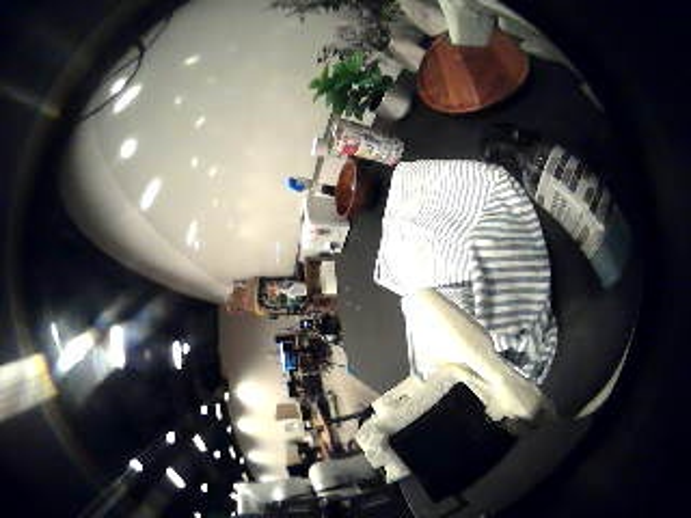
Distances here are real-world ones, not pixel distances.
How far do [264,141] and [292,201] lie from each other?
0.434 metres

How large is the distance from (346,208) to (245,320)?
6239 millimetres

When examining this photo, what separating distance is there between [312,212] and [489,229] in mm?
632

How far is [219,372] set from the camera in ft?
12.843

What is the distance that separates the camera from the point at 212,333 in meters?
4.394

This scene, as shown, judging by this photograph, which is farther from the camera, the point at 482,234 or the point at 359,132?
the point at 359,132

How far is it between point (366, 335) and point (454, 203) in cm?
47.6

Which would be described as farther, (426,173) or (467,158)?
(426,173)

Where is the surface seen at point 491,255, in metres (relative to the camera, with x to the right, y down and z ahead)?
(0.158, 0.000, 0.137)

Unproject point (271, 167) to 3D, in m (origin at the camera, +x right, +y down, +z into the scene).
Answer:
(-0.360, -0.441, 0.707)

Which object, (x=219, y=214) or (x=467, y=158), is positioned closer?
(x=467, y=158)

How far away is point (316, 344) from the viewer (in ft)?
14.515

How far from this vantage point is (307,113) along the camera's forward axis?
19.14 inches

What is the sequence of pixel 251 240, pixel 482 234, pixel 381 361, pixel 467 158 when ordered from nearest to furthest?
pixel 482 234, pixel 467 158, pixel 381 361, pixel 251 240

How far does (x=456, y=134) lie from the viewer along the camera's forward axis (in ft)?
0.700

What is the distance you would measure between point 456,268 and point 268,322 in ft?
20.223

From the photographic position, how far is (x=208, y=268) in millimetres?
1801

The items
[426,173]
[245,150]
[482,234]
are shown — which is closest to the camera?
[482,234]

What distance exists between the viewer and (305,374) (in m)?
4.175

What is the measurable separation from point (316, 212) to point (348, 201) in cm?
17.5

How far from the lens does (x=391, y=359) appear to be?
14.95 inches

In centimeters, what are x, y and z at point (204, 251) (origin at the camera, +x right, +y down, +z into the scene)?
(-145.8, -4.8, 137.5)

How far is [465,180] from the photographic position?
8.21 inches
